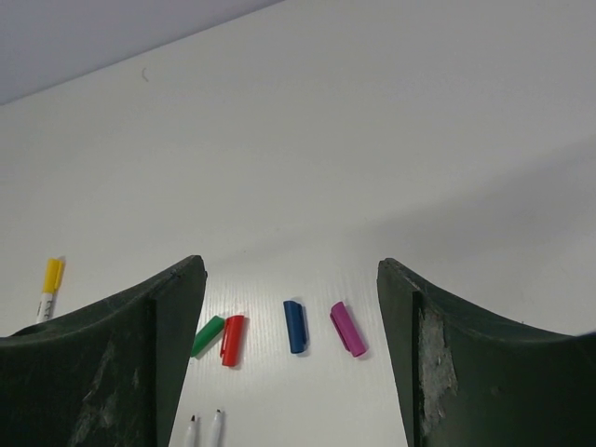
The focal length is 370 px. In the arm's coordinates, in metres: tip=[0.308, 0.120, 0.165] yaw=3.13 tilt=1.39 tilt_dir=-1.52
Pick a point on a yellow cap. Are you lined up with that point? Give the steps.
Yellow cap: pixel (54, 267)
Going straight down, the gripper lands at: (366, 336)
Offset right in the image ≈ -0.338 m
Offset up in the image ≈ 0.089 m
Image right, in the arm's axes = (cos(yaw), sin(yaw)) = (cos(3.13), sin(3.13)) = (-1.000, 0.012)
Image up, in the arm's axes = (-sin(yaw), cos(yaw)) = (-0.012, -1.000)
Move = offset right · image right + offset up · image up = -0.338 · (-1.000, 0.012) + 0.089 · (-0.012, -1.000) = (0.337, -0.093) m
New position = tip + move = (0.308, 0.120) + (0.337, -0.093) = (0.645, 0.027) m
Length of the move = √(0.337² + (-0.093)²) = 0.350 m
Lined up (within 0.02 m)? 0.350 ≥ 0.02, so no
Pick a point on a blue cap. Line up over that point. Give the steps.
Blue cap: pixel (294, 314)
Going straight down, the gripper lands at: (366, 336)
Offset right in the image ≈ -0.055 m
Offset up in the image ≈ 0.019 m
Image right, in the arm's axes = (cos(yaw), sin(yaw)) = (cos(3.13), sin(3.13)) = (-1.000, 0.012)
Image up, in the arm's axes = (-sin(yaw), cos(yaw)) = (-0.012, -1.000)
Move = offset right · image right + offset up · image up = -0.055 · (-1.000, 0.012) + 0.019 · (-0.012, -1.000) = (0.055, -0.020) m
New position = tip + move = (0.308, 0.120) + (0.055, -0.020) = (0.363, 0.100) m
Length of the move = √(0.055² + (-0.020)²) = 0.059 m
Lined up before the move (within 0.02 m)? 0.059 ≥ 0.02, so no
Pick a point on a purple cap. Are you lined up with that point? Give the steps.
Purple cap: pixel (340, 317)
Going straight down, the gripper lands at: (366, 336)
Offset right in the image ≈ -0.017 m
Offset up in the image ≈ 0.014 m
Image right, in the arm's axes = (cos(yaw), sin(yaw)) = (cos(3.13), sin(3.13)) = (-1.000, 0.012)
Image up, in the arm's axes = (-sin(yaw), cos(yaw)) = (-0.012, -1.000)
Move = offset right · image right + offset up · image up = -0.017 · (-1.000, 0.012) + 0.014 · (-0.012, -1.000) = (0.017, -0.014) m
New position = tip + move = (0.308, 0.120) + (0.017, -0.014) = (0.325, 0.106) m
Length of the move = √(0.017² + (-0.014)²) = 0.022 m
Lined up (within 0.02 m)? 0.022 ≥ 0.02, so no
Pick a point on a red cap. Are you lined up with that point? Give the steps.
Red cap: pixel (235, 323)
Going straight down, the gripper lands at: (366, 336)
Offset right in the image ≈ -0.107 m
Offset up in the image ≈ 0.015 m
Image right, in the arm's axes = (cos(yaw), sin(yaw)) = (cos(3.13), sin(3.13)) = (-1.000, 0.012)
Image up, in the arm's axes = (-sin(yaw), cos(yaw)) = (-0.012, -1.000)
Move = offset right · image right + offset up · image up = -0.107 · (-1.000, 0.012) + 0.015 · (-0.012, -1.000) = (0.107, -0.016) m
New position = tip + move = (0.308, 0.120) + (0.107, -0.016) = (0.415, 0.104) m
Length of the move = √(0.107² + (-0.016)²) = 0.108 m
Lined up (within 0.02 m)? 0.108 ≥ 0.02, so no
